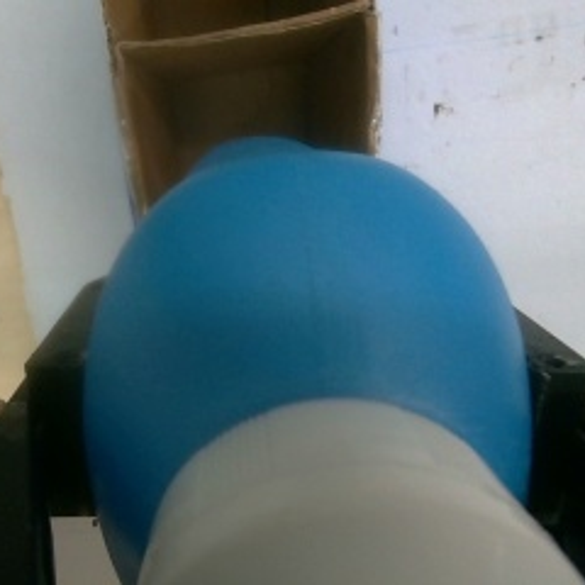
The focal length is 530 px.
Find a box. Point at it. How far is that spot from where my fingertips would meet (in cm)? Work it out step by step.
Where the fingertips would meet: pixel (276, 302), depth ≈ 11.2 cm
Box: pixel (201, 96), depth ≈ 35.3 cm
Ahead = object depth - fingertip depth = 35.3 - 11.2 = 24.1 cm
Right of the fingertips ≈ -2.9 cm
Down from the fingertips ≈ -13.3 cm
Straight-line distance = √(ahead² + right² + down²) = √(24.1² + (-2.9)² + (-13.3)²) = 27.7 cm
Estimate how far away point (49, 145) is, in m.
0.375
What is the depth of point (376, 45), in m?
0.196
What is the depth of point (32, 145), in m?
0.375
